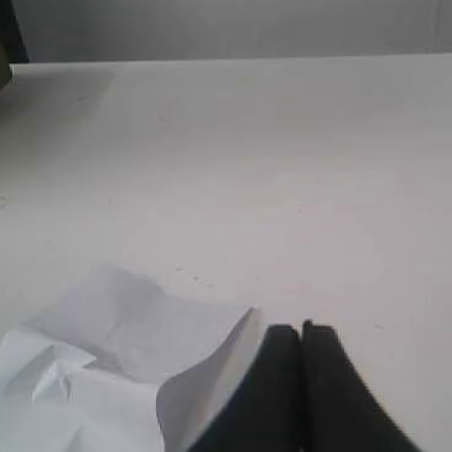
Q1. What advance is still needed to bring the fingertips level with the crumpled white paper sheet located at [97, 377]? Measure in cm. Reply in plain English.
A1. 14.8cm.

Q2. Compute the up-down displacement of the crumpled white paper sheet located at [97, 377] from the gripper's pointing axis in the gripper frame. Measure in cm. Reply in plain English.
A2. 10.9cm down in the tool frame.

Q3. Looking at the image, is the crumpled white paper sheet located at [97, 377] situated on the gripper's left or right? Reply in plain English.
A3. left

